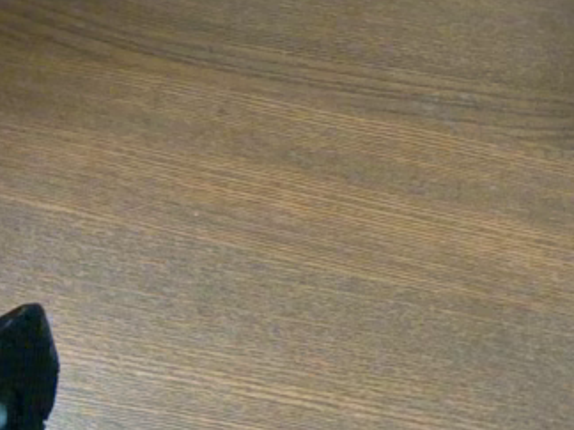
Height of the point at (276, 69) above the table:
0 centimetres
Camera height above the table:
33 centimetres
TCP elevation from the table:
23 centimetres
